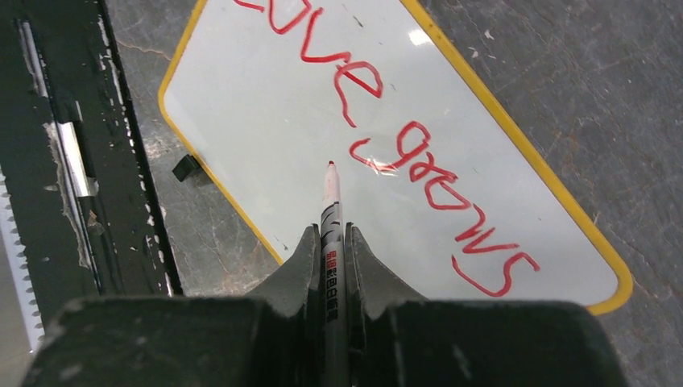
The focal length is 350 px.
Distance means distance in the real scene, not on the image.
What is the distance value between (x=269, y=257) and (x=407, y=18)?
0.758 ft

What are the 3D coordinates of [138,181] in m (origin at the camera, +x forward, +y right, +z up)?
(0.318, -0.186, 0.013)

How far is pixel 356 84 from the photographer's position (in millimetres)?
200

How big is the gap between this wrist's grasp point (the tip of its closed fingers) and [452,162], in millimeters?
81

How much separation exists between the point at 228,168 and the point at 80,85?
0.560 ft

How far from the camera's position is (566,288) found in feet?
0.604

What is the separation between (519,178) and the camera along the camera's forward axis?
0.570ft

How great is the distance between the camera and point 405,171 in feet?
0.672

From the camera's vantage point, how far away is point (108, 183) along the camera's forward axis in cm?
31.6

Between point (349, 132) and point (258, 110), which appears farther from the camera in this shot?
point (258, 110)

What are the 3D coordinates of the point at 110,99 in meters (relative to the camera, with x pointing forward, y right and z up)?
(0.319, -0.212, 0.088)

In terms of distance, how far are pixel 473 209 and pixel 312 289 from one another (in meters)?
0.138

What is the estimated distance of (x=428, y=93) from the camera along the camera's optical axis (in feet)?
0.594

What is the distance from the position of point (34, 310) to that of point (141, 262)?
98 millimetres

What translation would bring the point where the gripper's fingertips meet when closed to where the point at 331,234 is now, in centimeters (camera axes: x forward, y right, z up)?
(-2.3, -0.2, 0.3)

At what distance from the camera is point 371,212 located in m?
0.229

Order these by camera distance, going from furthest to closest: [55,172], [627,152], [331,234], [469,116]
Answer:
[627,152] → [55,172] → [469,116] → [331,234]

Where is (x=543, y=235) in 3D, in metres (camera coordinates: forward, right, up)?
(0.179, 0.105, -0.021)

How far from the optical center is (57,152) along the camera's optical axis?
31.0 cm

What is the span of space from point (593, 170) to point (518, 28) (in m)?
0.162

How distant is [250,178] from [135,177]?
12.4 centimetres

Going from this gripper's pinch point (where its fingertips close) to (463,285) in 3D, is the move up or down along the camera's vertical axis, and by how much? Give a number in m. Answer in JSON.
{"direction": "down", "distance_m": 0.039}

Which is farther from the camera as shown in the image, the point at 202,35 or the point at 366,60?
the point at 202,35

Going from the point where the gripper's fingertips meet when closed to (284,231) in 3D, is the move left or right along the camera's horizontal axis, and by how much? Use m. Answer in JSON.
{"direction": "left", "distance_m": 0.043}

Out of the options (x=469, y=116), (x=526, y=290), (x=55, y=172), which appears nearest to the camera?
(x=469, y=116)

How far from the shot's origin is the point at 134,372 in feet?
0.100

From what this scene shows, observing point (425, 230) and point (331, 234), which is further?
point (425, 230)
